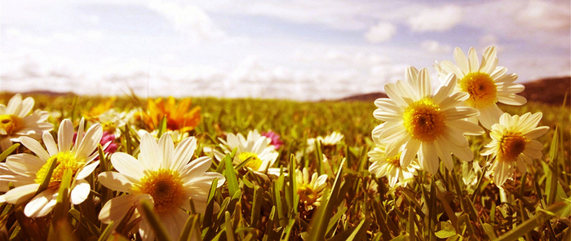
[request] Hey, how wide's the yellow pollen disc at (163, 189)?
[reply] 0.015 metres
[request] I'm wondering whether the daisy at (425, 121) is less wide than 0.02 metres.
A. Yes B. No
[reply] B. No
[request] How much distance separates the camera from the yellow pollen disc at (163, 189)?
A. 0.107 metres B. 0.156 metres
[reply] B. 0.156 metres
[request] Roughly how far is the orange flower at (172, 114) from the yellow pollen disc at (163, 189) in the actual scene?
A. 0.060 metres B. 0.103 metres C. 0.178 metres D. 0.035 metres
[reply] C. 0.178 metres
